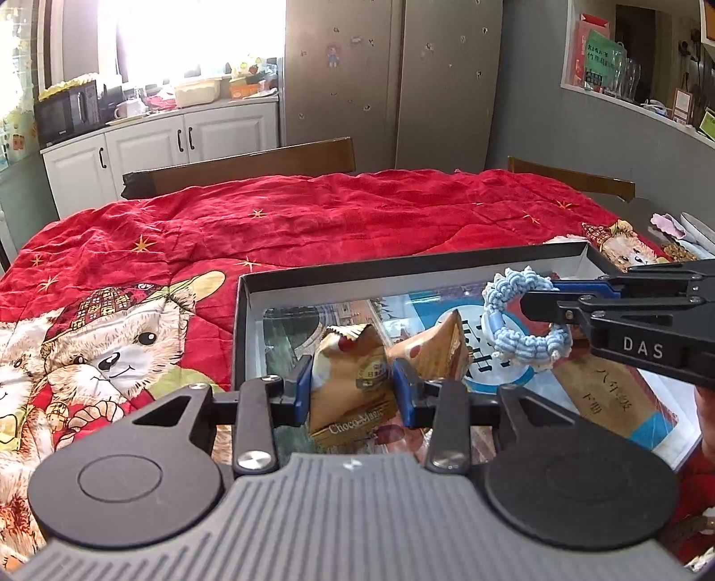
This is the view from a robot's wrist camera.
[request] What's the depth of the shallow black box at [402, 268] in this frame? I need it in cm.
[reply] The shallow black box at [402, 268] has a depth from the camera of 23.9 centimeters.
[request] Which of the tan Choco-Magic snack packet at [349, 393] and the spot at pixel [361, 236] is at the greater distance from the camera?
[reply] From the camera's viewpoint, the farther of the tan Choco-Magic snack packet at [349, 393] and the spot at pixel [361, 236] is the spot at pixel [361, 236].
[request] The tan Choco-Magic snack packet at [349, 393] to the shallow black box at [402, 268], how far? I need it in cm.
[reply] The straight-line distance between the tan Choco-Magic snack packet at [349, 393] and the shallow black box at [402, 268] is 12.6 centimeters.
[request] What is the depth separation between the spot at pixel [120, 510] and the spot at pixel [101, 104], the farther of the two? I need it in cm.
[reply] The camera's distance to the spot at pixel [101, 104] is greater than its distance to the spot at pixel [120, 510] by 110.2 centimeters.
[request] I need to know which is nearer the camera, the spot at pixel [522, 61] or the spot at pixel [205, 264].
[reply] Checking the spot at pixel [522, 61] against the spot at pixel [205, 264], the one with less depth is the spot at pixel [205, 264].
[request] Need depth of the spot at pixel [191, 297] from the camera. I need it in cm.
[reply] The camera's distance to the spot at pixel [191, 297] comes out to 25.0 centimeters.
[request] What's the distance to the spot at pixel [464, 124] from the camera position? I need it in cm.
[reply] Along the camera's viewing axis, the spot at pixel [464, 124] is 128.3 centimeters out.
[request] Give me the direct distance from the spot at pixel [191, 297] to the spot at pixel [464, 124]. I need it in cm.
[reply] Going straight from the spot at pixel [191, 297] to the spot at pixel [464, 124] covers 139.7 centimeters.
